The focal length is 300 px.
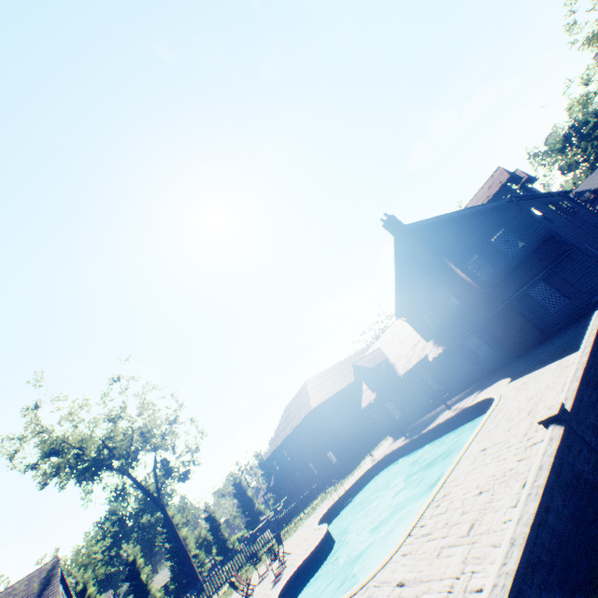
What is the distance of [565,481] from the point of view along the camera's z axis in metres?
4.54

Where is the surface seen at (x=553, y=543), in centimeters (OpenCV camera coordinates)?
(322, 309, 378)

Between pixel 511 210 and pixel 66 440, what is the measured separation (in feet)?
133

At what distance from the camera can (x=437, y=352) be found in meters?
20.8

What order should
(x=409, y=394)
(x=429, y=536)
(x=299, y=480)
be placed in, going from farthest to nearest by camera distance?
(x=299, y=480), (x=409, y=394), (x=429, y=536)

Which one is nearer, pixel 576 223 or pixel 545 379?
pixel 545 379

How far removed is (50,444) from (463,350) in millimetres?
35341

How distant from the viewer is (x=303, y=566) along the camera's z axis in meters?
12.8

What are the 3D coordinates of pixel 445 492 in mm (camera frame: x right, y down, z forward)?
(4241, 5623, 8672)

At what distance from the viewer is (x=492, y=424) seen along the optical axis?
10.9 meters

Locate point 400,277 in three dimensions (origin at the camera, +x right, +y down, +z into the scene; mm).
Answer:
(7740, -1605, 22828)

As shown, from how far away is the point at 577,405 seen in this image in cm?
600

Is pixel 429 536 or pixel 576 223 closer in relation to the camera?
pixel 429 536

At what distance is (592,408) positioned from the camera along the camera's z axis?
20.0 ft

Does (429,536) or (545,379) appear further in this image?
(545,379)

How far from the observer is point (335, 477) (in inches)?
1101

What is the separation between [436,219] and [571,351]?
1070 centimetres

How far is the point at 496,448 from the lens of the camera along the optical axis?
885 cm

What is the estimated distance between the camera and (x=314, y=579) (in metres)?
12.6

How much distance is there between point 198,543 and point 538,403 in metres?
77.7

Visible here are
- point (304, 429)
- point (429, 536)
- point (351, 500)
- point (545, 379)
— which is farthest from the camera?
point (304, 429)

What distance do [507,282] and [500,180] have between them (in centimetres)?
956

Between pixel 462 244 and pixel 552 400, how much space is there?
12.3 metres
